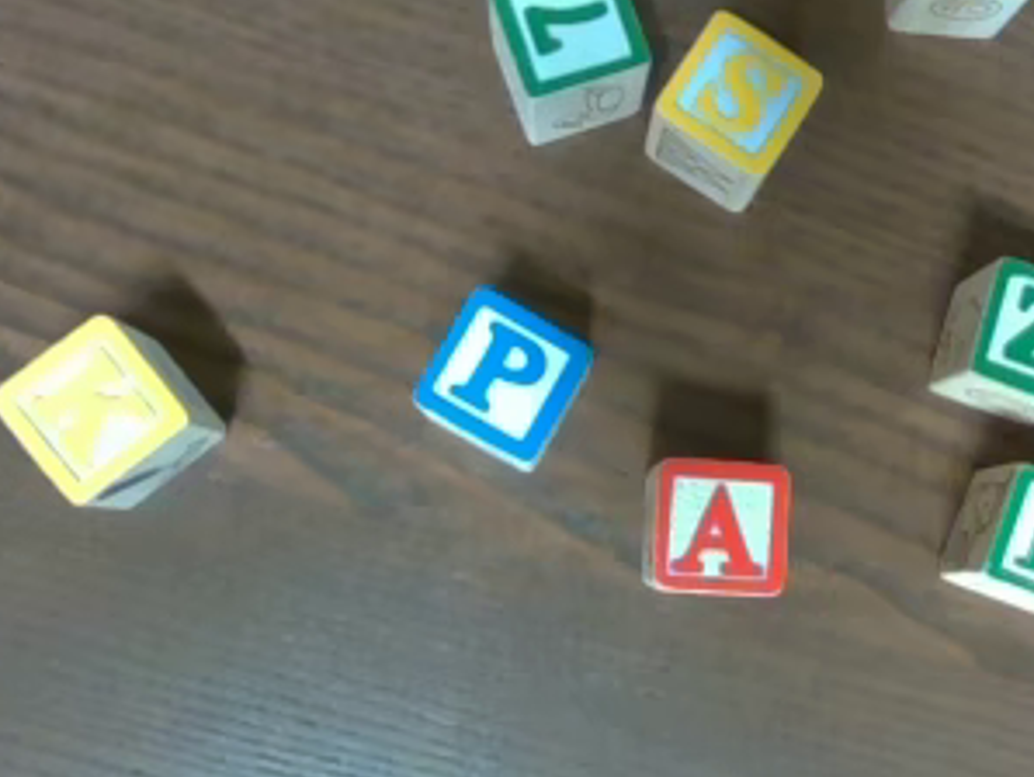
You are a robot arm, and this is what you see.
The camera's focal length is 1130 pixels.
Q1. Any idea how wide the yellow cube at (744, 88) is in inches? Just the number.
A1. 1.2

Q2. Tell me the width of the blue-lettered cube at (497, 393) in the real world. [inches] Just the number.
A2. 1.2

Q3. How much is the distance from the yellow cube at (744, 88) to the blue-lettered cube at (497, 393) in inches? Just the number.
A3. 3.5

